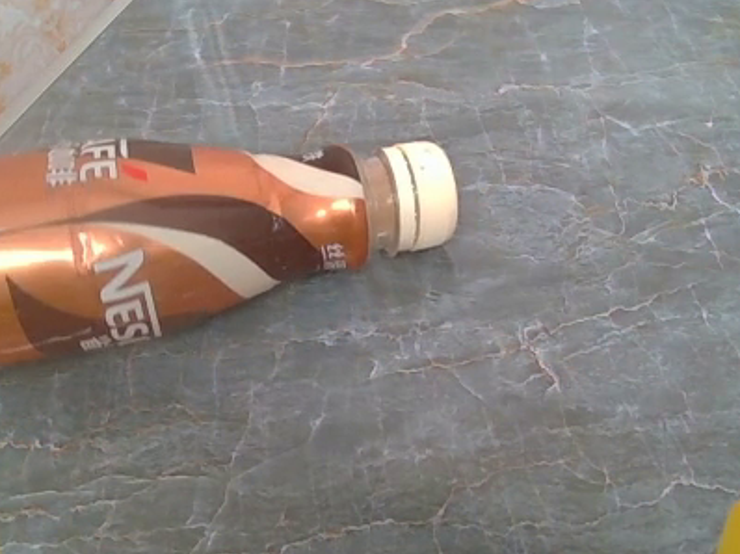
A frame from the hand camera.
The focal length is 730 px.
**Estimate the distance between the camera and the point at (662, 160).
(1) 42.8 cm
(2) 74.3 cm
(3) 14.2 cm
(4) 24.7 cm**
(4) 24.7 cm

**Estimate the distance between the camera and the point at (346, 67).
(1) 30.1 cm
(2) 11.8 cm
(3) 18.8 cm**
(1) 30.1 cm

**Estimate the distance between the camera and the point at (134, 248).
(1) 12.3 cm
(2) 18.0 cm
(3) 8.4 cm
(4) 26.2 cm**
(2) 18.0 cm

**Estimate the distance between the camera and the point at (480, 244).
(1) 11.4 cm
(2) 23.1 cm**
(2) 23.1 cm

**Estimate the distance between the camera and the point at (157, 290).
(1) 27.4 cm
(2) 18.5 cm
(3) 12.5 cm**
(2) 18.5 cm

